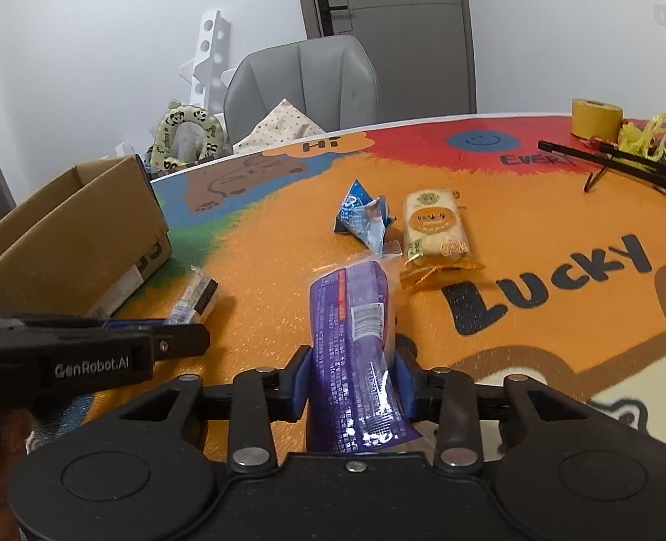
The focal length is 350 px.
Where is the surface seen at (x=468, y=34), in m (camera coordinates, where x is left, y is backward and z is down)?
(-0.721, -1.534, -1.302)

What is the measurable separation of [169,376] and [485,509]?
0.198 metres

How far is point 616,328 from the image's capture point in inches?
6.06

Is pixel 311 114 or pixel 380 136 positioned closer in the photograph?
pixel 380 136

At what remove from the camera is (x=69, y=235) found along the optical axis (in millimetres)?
203

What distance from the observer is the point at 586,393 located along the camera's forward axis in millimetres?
132

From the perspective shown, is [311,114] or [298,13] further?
[298,13]

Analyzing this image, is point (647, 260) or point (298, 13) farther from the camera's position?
point (298, 13)

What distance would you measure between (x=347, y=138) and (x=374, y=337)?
420mm

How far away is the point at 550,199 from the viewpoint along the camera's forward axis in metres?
0.271

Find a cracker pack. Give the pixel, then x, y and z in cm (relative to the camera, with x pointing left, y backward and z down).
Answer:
(434, 227), at (-6.6, -22.4, -2.8)

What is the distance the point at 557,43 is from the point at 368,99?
0.733m

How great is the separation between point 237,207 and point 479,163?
0.266 m

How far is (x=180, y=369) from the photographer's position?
19.7 cm

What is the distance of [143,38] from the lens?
4.854ft

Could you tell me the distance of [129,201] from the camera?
24.8cm

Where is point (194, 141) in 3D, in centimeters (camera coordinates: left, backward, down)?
(71.0, -162.4, -64.8)

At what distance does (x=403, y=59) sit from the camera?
1.658 meters
